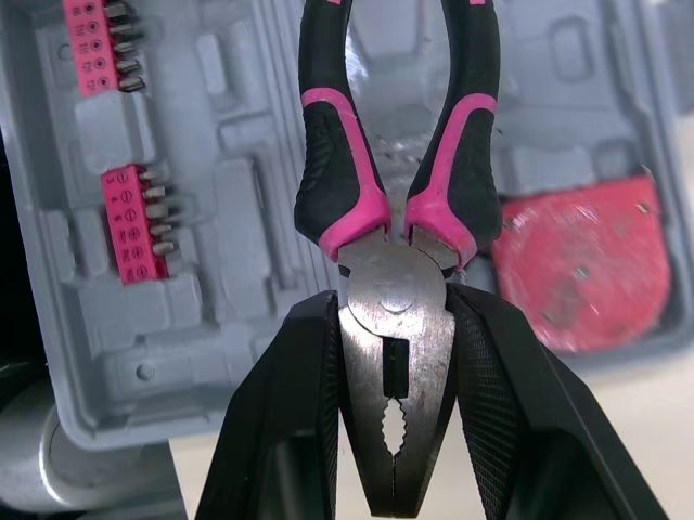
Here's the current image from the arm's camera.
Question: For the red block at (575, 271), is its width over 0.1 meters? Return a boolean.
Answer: False

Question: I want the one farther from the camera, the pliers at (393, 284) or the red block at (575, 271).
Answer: The red block sits farther back.

